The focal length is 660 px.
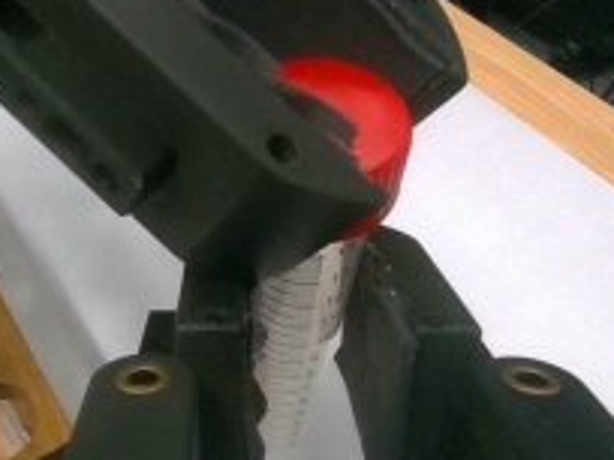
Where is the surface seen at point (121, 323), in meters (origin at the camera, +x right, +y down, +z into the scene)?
(-0.082, 0.042, 0.284)

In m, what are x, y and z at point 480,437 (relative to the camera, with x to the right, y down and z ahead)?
(0.018, 0.022, 0.071)

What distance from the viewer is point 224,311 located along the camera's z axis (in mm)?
77

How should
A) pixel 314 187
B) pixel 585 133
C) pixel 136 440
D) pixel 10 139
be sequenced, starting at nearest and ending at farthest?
pixel 136 440, pixel 314 187, pixel 10 139, pixel 585 133

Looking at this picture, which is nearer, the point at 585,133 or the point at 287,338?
the point at 287,338

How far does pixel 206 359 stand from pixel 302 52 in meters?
0.047

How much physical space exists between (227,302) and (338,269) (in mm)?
16

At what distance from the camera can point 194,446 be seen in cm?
6.0

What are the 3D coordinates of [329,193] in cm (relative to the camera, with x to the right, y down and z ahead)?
(0.3, -0.5, 8.5)

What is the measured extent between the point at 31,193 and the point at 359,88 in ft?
0.923

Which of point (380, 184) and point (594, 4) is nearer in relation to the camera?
point (380, 184)

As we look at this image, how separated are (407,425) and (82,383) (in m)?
0.214

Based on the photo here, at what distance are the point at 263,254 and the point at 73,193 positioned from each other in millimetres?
267

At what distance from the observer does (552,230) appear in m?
0.360

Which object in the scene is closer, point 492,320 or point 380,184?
point 380,184

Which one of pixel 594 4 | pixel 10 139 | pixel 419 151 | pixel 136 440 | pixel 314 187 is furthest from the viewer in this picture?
pixel 594 4

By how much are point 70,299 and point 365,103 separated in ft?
0.767

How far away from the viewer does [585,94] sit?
0.489 metres

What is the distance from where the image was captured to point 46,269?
0.298m

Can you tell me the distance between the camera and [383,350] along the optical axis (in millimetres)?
84

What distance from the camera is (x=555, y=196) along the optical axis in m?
0.378

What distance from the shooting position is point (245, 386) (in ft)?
0.251

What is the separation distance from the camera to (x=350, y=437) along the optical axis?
0.263 meters
